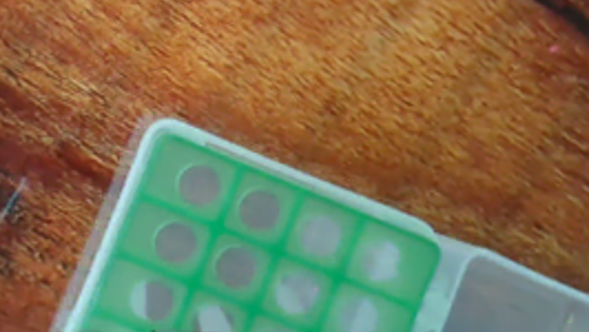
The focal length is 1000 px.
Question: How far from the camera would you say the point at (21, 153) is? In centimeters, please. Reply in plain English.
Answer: The depth is 39 cm.

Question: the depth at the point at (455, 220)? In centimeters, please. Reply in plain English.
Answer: 43 cm or so.

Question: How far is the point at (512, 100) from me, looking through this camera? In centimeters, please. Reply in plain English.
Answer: Close to 43 cm.

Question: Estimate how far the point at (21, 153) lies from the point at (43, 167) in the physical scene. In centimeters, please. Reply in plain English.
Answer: Roughly 1 cm in a straight line.

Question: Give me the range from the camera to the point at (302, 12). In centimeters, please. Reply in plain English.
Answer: That's 41 cm.

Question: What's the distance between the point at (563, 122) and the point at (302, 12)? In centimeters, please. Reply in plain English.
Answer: I get 12 cm.

